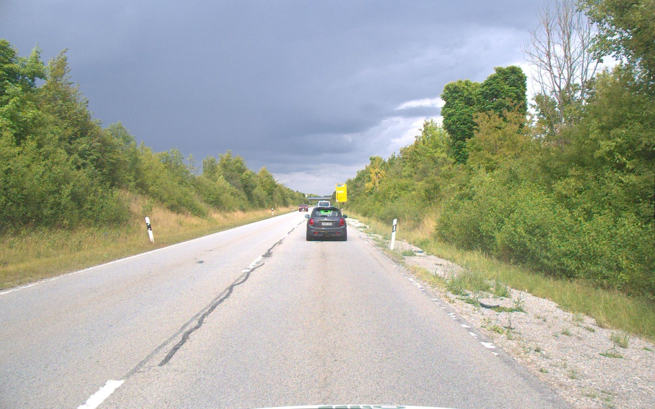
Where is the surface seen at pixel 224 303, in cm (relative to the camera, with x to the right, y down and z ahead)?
(-165, 150, 843)

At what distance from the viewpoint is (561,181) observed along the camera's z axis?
571 inches

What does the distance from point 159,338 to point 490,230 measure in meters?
12.5

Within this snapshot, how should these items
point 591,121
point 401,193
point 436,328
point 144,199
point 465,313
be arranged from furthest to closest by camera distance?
point 401,193, point 144,199, point 591,121, point 465,313, point 436,328

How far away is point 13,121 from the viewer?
20196 mm

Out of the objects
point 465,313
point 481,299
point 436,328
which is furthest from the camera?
point 481,299

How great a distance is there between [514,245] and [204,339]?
10770 millimetres

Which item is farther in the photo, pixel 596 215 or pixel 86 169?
pixel 86 169

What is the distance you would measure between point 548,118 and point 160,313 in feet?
54.2

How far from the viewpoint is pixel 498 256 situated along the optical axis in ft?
54.2

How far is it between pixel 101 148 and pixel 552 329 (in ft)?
80.1

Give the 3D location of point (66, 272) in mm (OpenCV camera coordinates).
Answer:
(-5908, 1510, 12205)

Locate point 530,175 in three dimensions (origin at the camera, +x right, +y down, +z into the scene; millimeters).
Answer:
(6574, -831, 18304)

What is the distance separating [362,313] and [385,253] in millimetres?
9778

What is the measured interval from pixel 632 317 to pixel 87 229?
2048cm

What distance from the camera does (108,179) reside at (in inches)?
1062

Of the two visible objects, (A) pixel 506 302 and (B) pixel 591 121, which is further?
(B) pixel 591 121

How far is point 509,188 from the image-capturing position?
1706cm

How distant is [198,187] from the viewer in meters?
54.4

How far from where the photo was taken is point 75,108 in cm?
2663

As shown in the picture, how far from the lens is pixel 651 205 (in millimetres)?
11919

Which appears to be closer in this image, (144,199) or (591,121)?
(591,121)

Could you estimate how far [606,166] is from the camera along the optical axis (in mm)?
12913
